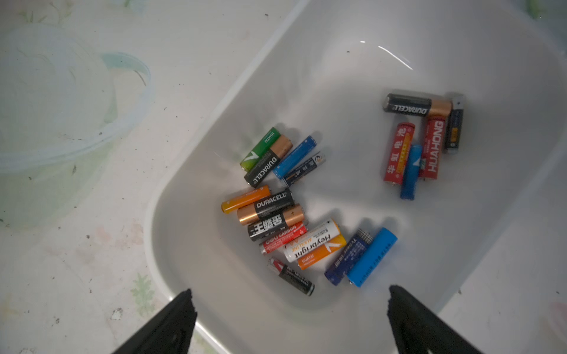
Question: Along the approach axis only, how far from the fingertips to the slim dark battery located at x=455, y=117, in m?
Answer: 0.112 m

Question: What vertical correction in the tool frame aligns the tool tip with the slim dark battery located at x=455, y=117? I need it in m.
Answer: up 0.058 m

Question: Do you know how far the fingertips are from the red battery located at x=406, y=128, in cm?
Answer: 15.7 cm

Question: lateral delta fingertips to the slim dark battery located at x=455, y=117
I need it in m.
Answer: right 0.144 m

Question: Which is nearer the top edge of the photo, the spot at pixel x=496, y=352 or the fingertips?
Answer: the fingertips

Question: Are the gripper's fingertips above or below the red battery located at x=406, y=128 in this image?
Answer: below

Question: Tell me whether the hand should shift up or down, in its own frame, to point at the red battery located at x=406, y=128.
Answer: up

